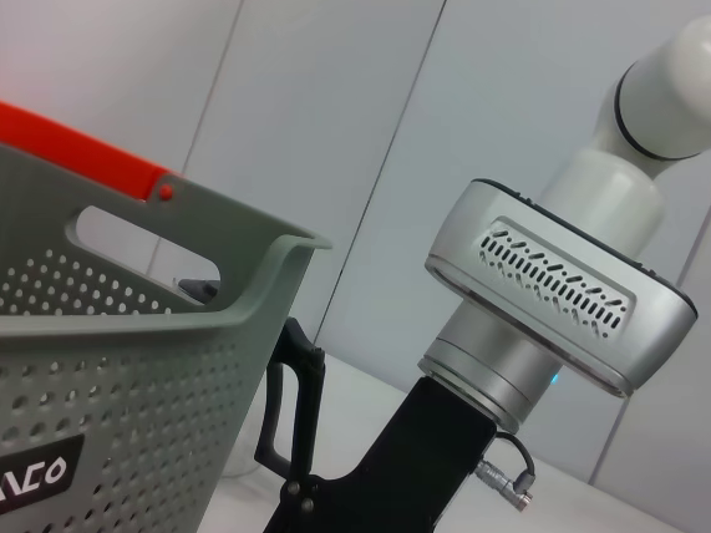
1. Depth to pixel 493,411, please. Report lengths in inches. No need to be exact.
14
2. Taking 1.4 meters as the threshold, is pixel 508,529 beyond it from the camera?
no
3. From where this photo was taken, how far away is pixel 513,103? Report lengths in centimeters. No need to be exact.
90
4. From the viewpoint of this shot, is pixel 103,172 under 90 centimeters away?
yes
